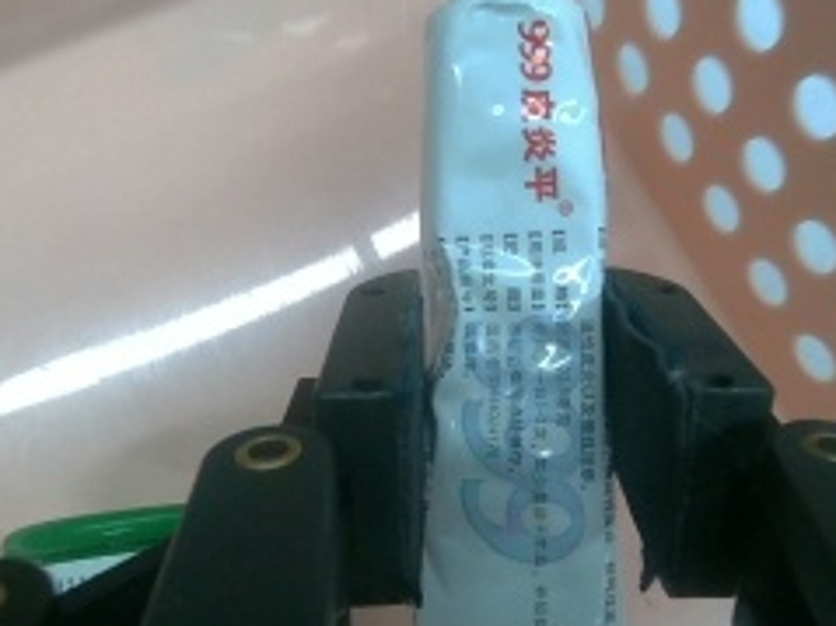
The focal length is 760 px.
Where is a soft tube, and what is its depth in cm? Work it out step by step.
Position in the image: (526, 386)
Endpoints: (433, 383), (604, 388)
Apparent size = √((604 − 433)² + (388 − 383)²) = 171 px
Actual size ≈ 2.2 cm
Depth = focal length × actual size / apparent size = 760 × 2.2 / 171 = 9.8 cm
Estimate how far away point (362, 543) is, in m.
0.084
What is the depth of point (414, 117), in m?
0.152
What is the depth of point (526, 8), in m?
0.101
